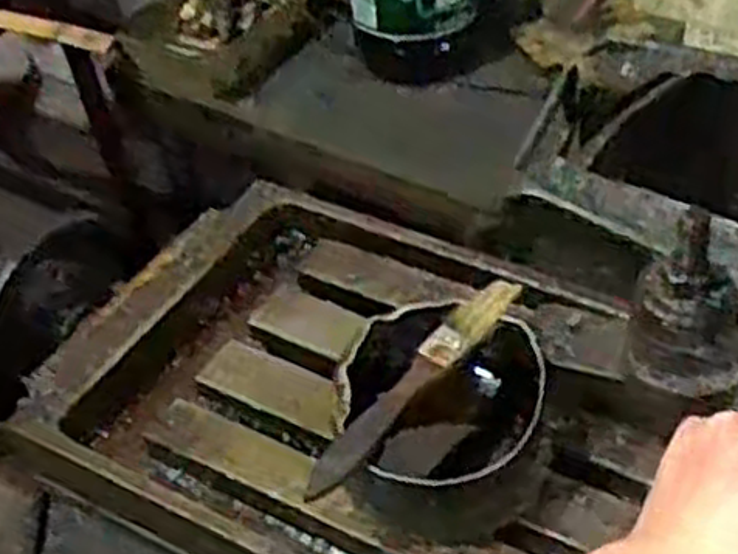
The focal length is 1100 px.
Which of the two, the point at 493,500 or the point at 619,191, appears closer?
the point at 493,500

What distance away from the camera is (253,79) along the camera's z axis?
163.4 cm

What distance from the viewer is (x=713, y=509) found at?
0.410m

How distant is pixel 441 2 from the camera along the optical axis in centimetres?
155.4

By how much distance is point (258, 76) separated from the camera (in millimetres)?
1641

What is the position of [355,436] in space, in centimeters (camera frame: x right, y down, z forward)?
(-0.6, 7.3, 50.0)

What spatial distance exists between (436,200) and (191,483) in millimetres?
1078

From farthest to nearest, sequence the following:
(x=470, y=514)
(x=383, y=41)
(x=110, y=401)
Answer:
1. (x=383, y=41)
2. (x=110, y=401)
3. (x=470, y=514)

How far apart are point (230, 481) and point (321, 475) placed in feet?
0.353

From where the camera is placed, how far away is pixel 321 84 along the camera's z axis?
162.8cm

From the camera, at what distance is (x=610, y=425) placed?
1.885ft

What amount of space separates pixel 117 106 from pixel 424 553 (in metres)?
1.427

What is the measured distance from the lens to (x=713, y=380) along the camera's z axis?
503mm

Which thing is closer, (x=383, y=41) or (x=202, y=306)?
(x=202, y=306)

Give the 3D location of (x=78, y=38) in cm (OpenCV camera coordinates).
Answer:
(-34.2, -27.8, 135.2)

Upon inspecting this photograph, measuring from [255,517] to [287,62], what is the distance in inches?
46.51

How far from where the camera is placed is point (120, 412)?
0.648 metres

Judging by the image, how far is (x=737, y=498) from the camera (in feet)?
1.349

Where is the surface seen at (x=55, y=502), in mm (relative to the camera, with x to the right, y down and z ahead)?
(-458, 330, 1605)

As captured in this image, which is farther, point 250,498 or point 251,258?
point 251,258

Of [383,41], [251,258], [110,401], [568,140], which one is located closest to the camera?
[110,401]

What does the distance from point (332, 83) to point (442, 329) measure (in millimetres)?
1136

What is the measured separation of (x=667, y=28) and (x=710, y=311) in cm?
123.3
